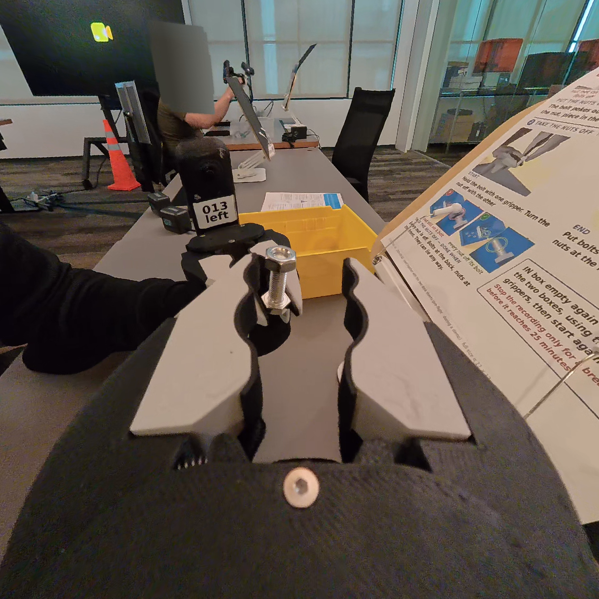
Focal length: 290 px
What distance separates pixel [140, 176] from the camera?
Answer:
approximately 2.04m
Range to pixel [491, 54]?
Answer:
approximately 4.01m
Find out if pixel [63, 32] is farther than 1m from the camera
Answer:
yes
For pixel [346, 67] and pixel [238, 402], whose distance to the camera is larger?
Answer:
pixel [346, 67]
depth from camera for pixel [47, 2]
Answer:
approximately 2.58m
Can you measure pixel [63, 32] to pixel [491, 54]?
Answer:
approximately 5.26m
